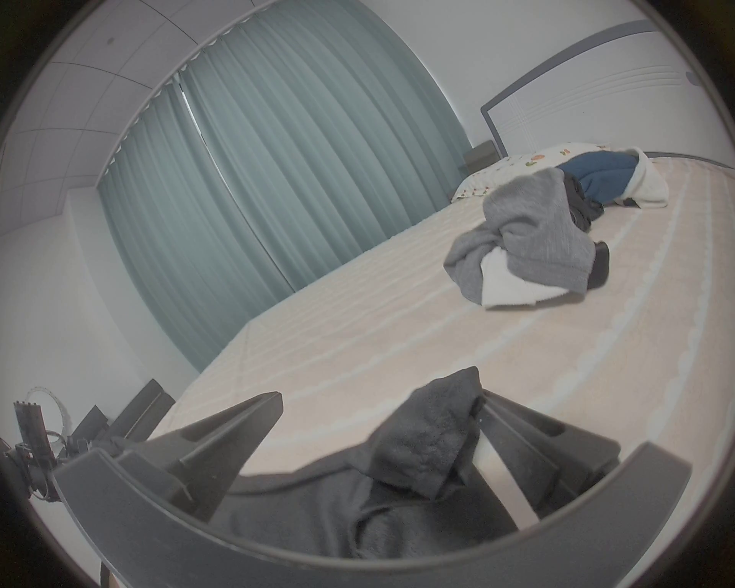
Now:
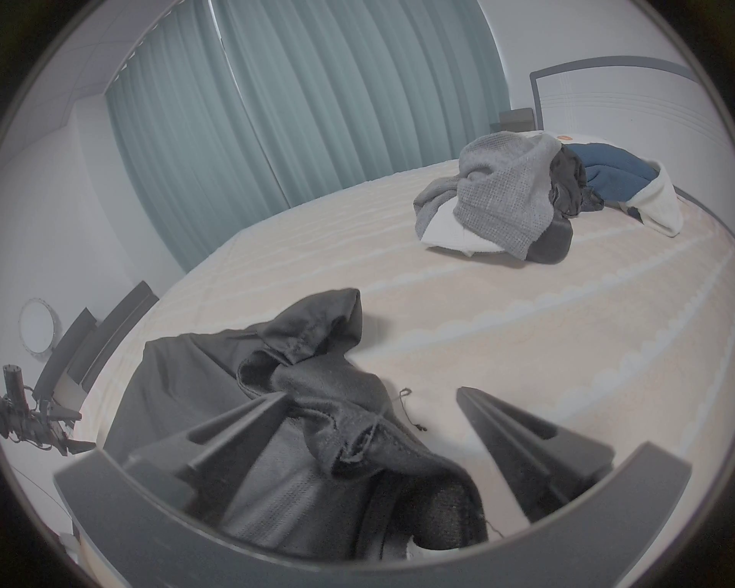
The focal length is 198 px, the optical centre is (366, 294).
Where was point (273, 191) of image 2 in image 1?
[275, 277]
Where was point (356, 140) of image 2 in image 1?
[345, 215]
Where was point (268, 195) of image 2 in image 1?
[270, 281]
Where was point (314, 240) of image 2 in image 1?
[347, 324]
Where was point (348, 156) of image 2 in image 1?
[341, 231]
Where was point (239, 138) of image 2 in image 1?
[234, 229]
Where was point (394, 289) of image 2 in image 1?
[485, 363]
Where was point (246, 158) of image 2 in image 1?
[244, 248]
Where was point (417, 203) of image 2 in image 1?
[448, 264]
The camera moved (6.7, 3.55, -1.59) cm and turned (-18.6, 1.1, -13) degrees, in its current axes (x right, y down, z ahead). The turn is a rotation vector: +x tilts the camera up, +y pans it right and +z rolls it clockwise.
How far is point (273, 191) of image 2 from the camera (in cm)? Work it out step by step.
In image 1: (275, 277)
Lens distortion: too large to triangulate
Depth ≈ 127.3 cm
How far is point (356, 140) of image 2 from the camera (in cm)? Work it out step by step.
In image 1: (345, 215)
Lens distortion: too large to triangulate
Depth ≈ 106.1 cm
